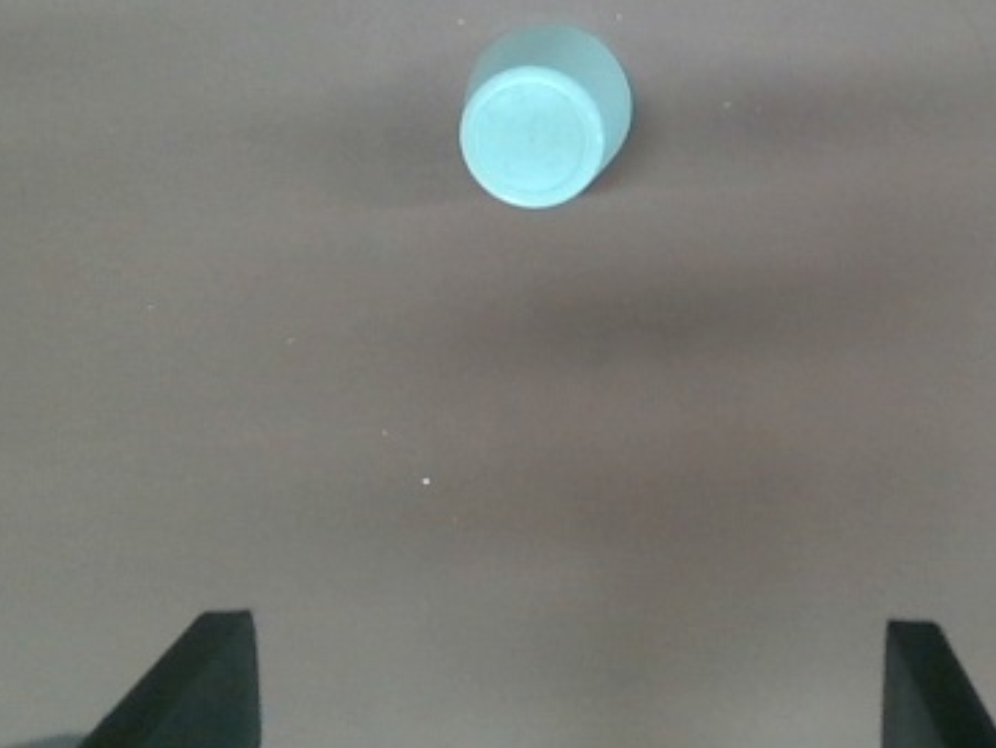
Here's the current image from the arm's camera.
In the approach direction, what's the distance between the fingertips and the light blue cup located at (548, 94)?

Approx. 0.258 m.

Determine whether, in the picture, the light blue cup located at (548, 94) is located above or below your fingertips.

In the picture, the light blue cup located at (548, 94) is above the fingertips.

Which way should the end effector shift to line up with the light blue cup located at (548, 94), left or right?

I'm going with left.

